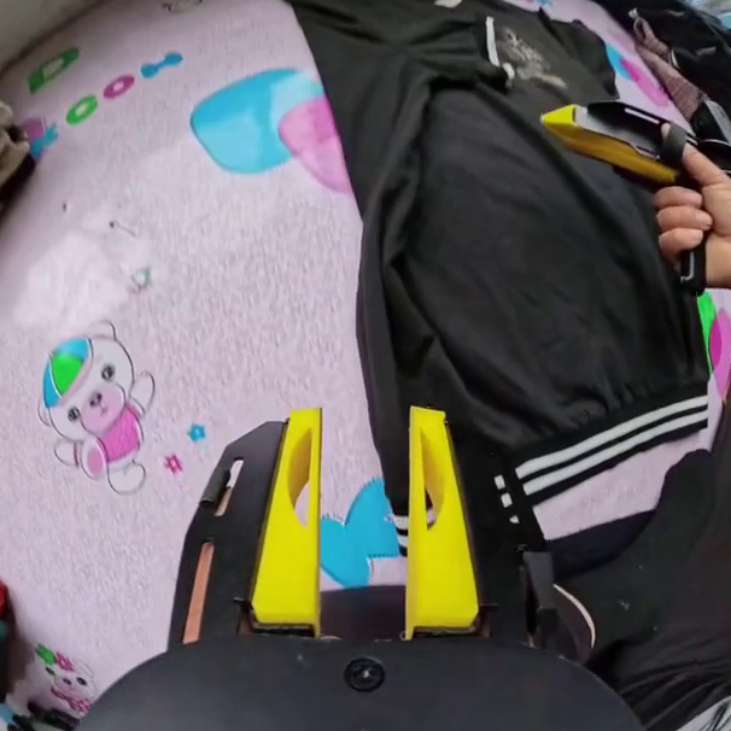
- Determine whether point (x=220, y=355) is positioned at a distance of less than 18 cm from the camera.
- No.
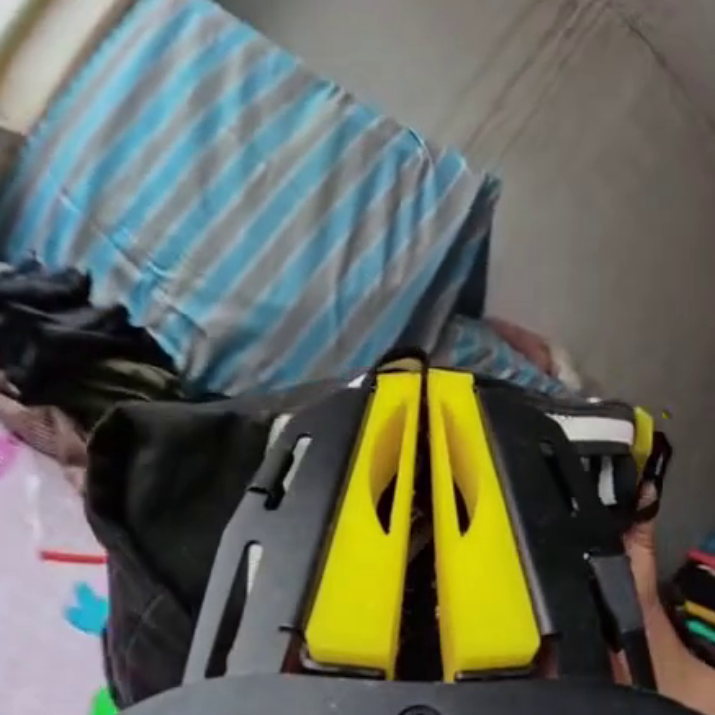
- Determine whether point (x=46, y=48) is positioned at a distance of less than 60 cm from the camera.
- No.
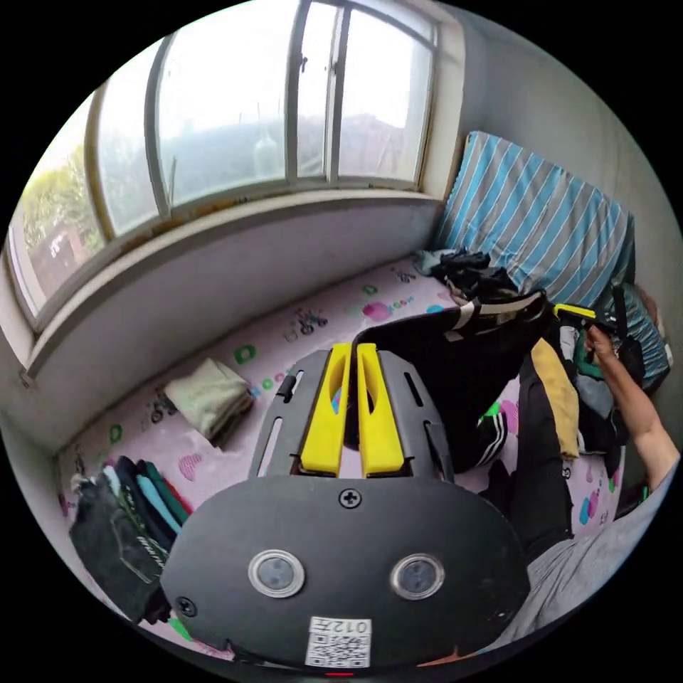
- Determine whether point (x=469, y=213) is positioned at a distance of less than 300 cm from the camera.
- Yes.
